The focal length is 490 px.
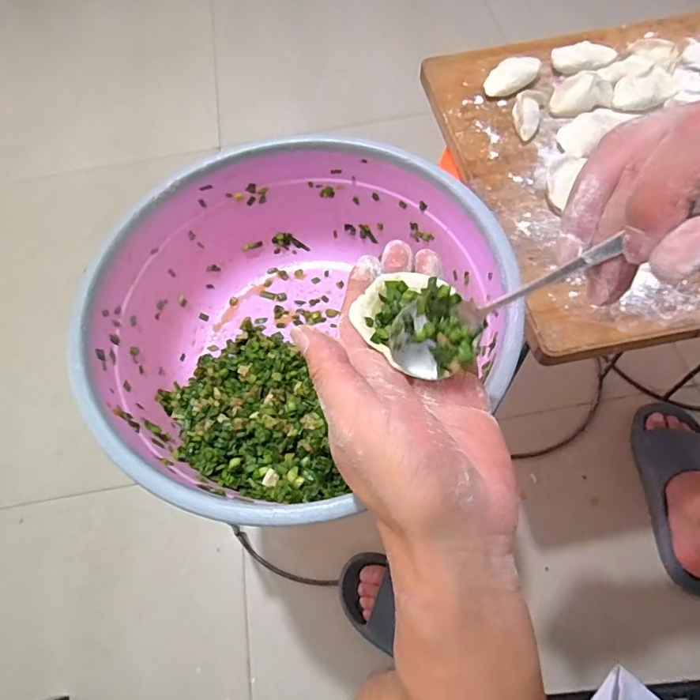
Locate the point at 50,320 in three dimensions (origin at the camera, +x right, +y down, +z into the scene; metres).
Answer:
(-0.633, -0.063, 1.045)

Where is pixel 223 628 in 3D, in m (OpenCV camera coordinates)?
(-0.181, 0.401, 0.710)

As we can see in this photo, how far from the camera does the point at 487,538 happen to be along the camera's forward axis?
209mm

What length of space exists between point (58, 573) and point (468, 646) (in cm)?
77.2

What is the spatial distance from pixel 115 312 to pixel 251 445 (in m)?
0.144

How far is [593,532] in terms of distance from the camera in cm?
74.7

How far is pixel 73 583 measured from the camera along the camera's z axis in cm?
74.1

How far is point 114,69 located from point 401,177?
5.294ft

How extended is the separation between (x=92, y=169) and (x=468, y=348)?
1.295m

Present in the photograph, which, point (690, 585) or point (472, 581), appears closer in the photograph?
point (472, 581)

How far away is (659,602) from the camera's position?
70.5cm

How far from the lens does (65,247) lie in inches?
45.38

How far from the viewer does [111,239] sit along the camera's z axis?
357 millimetres

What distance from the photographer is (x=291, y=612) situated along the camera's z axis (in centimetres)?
71.6

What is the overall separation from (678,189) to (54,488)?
927 mm

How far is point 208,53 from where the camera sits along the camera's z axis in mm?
1463

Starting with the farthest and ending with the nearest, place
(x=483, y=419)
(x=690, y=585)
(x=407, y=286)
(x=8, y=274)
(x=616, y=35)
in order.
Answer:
1. (x=8, y=274)
2. (x=690, y=585)
3. (x=616, y=35)
4. (x=407, y=286)
5. (x=483, y=419)

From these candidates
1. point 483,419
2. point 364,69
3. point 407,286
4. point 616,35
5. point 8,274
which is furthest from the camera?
point 364,69

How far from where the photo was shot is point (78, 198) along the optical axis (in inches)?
49.36

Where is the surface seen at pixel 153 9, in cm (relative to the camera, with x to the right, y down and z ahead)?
(-67.1, -116.5, 168.5)

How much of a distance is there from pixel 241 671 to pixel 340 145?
69.3 cm

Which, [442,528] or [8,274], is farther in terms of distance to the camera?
[8,274]

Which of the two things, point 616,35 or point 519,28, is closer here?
point 616,35
